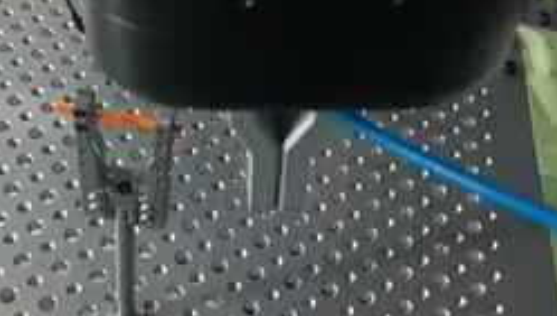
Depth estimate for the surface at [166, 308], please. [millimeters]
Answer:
341mm
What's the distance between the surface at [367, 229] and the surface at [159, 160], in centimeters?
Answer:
20cm
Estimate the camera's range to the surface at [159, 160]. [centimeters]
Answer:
21cm
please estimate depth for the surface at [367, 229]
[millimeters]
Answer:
391mm
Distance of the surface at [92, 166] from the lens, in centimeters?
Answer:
22cm
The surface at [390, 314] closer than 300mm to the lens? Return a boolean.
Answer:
False
